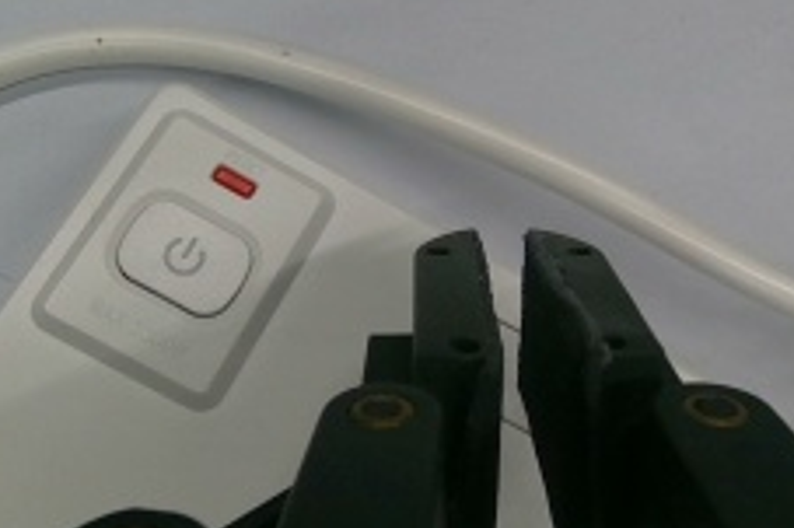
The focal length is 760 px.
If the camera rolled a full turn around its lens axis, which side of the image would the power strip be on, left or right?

left

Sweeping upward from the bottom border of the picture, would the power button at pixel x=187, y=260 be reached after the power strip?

yes

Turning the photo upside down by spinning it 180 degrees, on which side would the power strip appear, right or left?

right

